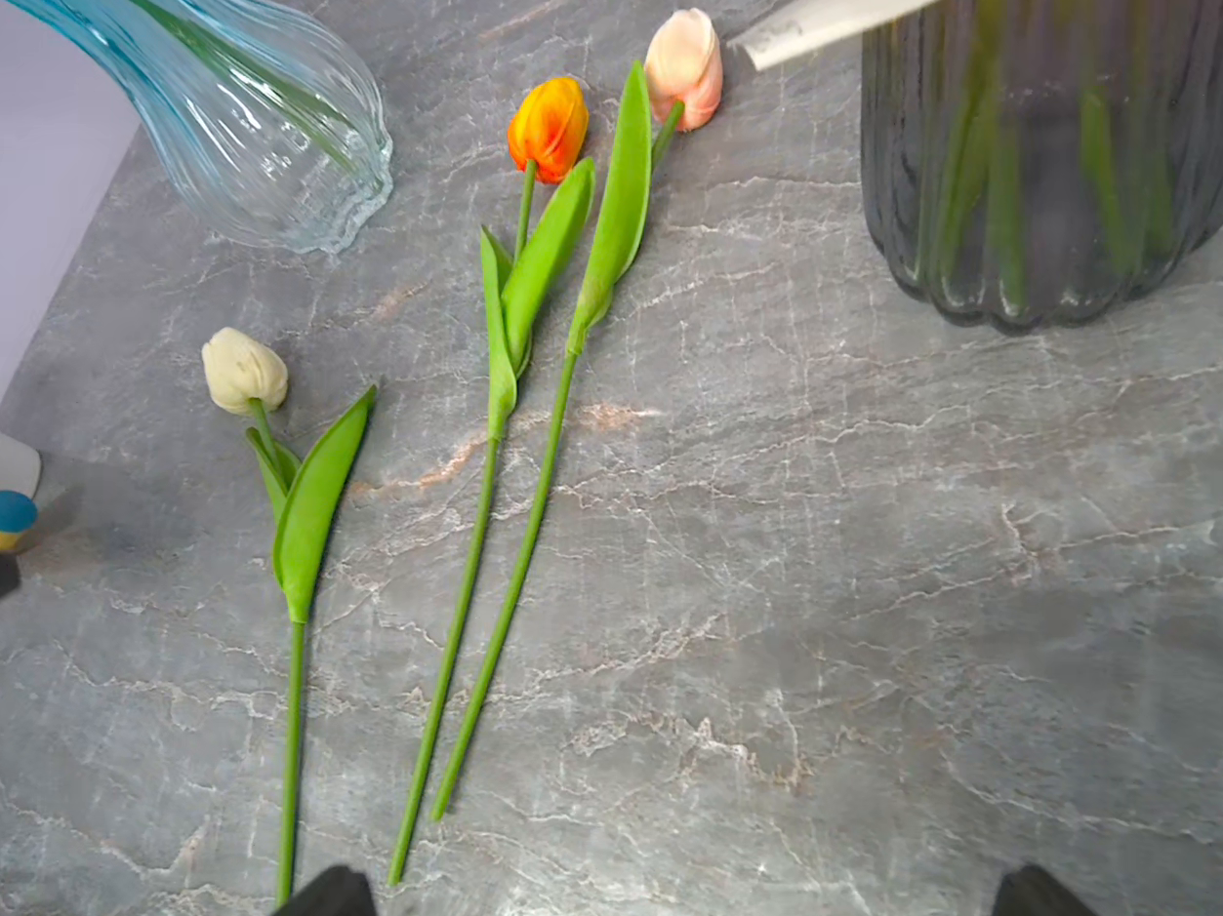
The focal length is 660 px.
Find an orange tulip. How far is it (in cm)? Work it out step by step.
Pixel: (550, 119)
Endpoints: (534, 161), (573, 80)
Span in the image = √((573 − 534)² + (161 − 80)²) = 90 px
Actual span ≈ 4.2 cm
Depth = focal length × actual span / span in the image = 660 × 4.2 / 90 = 30.8 cm
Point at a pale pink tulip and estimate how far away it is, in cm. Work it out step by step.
Pixel: (687, 54)
Endpoints: (645, 73), (721, 66)
Span in the image = √((721 − 645)² + (73 − 66)²) = 76 px
Actual span ≈ 3.2 cm
Depth = focal length × actual span / span in the image = 660 × 3.2 / 76 = 27.8 cm
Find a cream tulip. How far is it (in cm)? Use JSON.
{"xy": [245, 375], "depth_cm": 33.2}
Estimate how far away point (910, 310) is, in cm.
22.9
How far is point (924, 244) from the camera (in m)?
0.188
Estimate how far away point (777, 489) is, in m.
0.229
